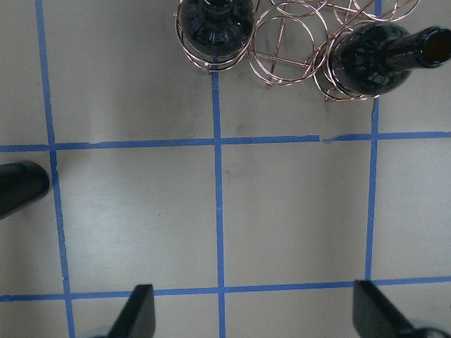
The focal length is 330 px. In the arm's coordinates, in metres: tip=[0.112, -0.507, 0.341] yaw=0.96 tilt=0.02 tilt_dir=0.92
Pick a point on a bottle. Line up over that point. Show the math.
Bottle: at (375, 58)
Where the gripper would land: (230, 186)
Offset right in the image ~ 0.131 m
Offset up in the image ~ 0.144 m
Image right, in the arm's axes = (cos(yaw), sin(yaw)) = (cos(0.96), sin(0.96)) = (0.574, 0.819)
Image up, in the arm's axes = (-sin(yaw), cos(yaw)) = (-0.819, 0.574)
Move = offset right * image right + offset up * image up = 0.131 * (0.574, 0.819) + 0.144 * (-0.819, 0.574) = (-0.043, 0.190) m
Target = tip + move = (0.112, -0.507) + (-0.043, 0.190) = (0.069, -0.317) m
Distance to move = sqrt((-0.043)**2 + 0.190**2) = 0.195 m
Already lined up (within 0.02 m)? 0.195 >= 0.02, so no
